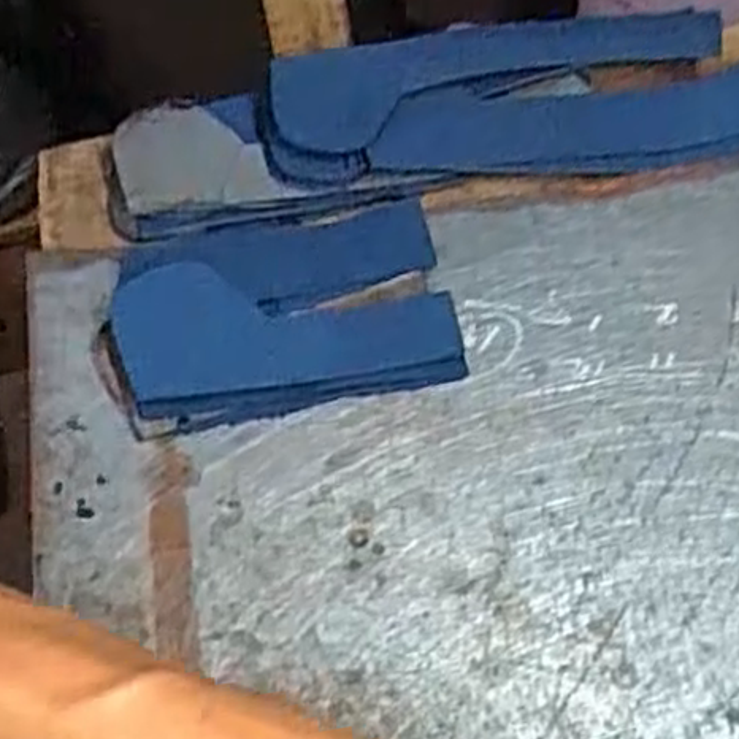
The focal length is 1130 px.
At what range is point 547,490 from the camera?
1.455ft

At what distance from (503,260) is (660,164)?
0.090 meters

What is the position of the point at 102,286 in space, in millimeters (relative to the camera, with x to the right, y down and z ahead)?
(-116, -36, 497)

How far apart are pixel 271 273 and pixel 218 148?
0.240ft

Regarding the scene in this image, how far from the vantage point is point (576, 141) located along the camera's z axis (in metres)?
0.521

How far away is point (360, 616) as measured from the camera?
42.3 centimetres

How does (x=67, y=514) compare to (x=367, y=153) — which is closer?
(x=67, y=514)

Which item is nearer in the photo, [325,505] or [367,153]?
[325,505]

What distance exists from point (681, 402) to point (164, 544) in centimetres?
21.6

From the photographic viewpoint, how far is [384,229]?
503 millimetres

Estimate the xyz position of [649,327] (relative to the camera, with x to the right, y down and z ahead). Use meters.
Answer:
(0.119, -0.018, 0.479)

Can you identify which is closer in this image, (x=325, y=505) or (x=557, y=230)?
(x=325, y=505)

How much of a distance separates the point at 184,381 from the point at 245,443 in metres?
0.036

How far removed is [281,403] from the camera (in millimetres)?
467

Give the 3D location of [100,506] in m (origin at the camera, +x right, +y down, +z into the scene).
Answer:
(-0.108, 0.055, 0.453)

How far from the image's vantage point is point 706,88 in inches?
20.97

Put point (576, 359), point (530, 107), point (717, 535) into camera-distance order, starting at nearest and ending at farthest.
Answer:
point (717, 535), point (576, 359), point (530, 107)

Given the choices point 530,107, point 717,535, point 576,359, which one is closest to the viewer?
point 717,535

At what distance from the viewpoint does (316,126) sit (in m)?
0.508

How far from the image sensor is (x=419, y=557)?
43.3 cm

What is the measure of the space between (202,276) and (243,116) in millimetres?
84

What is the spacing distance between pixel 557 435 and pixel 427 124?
15.7 cm

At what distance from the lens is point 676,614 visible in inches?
16.30
